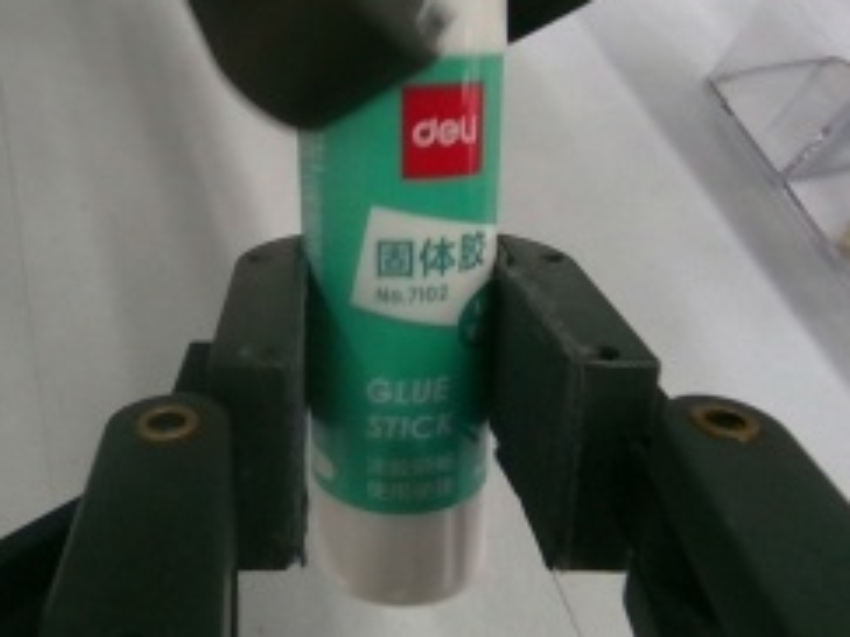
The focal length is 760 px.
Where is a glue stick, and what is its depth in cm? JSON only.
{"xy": [400, 162], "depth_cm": 7.7}
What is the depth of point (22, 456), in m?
0.15
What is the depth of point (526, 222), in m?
0.20
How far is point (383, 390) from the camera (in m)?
0.08
